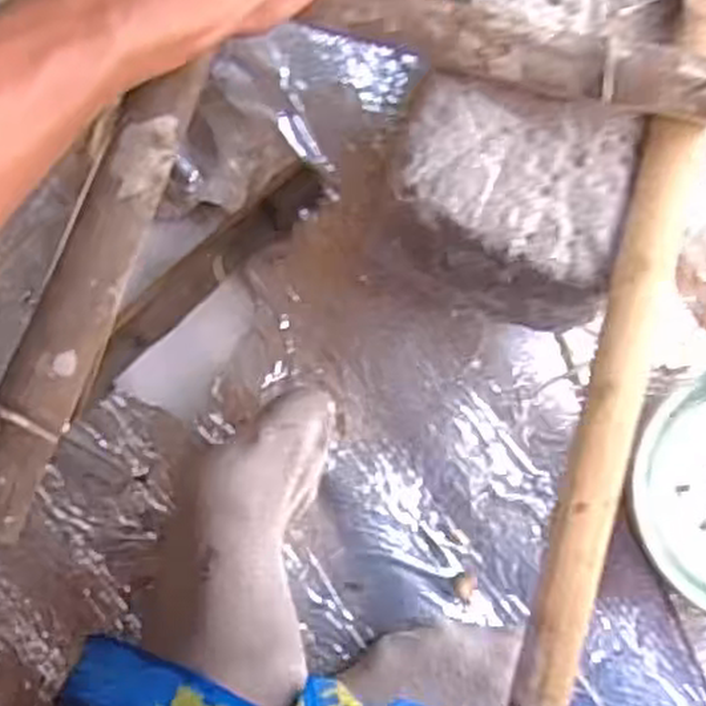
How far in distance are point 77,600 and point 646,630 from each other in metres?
0.29

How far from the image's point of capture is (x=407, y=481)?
463 mm

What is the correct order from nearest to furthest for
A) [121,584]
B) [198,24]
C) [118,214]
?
[198,24] → [118,214] → [121,584]

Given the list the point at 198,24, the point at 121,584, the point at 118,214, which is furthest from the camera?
the point at 121,584

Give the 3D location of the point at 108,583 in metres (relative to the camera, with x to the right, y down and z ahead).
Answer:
(-0.128, 0.120, 0.452)

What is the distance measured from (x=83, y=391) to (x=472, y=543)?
21.5 cm

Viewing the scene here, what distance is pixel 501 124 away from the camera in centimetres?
39.2

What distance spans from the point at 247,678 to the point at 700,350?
0.941 feet

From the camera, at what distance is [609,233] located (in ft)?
1.28

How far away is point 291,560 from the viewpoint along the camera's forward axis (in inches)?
18.08

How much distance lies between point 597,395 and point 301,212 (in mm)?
183

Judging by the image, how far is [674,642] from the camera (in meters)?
0.46

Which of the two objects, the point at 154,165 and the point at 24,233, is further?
the point at 24,233

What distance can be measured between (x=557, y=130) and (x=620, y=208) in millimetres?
43

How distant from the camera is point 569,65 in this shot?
1.253ft

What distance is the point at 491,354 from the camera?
1.538 ft

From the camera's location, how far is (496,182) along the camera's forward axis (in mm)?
389

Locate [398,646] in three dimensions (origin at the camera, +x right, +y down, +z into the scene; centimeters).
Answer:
(2.2, 14.6, 43.9)

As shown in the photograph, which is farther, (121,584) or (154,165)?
(121,584)

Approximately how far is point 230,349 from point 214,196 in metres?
0.08

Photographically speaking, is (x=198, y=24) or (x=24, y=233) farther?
(x=24, y=233)

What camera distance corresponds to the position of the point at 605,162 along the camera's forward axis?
0.40 meters

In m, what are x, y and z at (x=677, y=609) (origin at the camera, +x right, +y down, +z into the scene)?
(0.164, 0.131, 0.460)
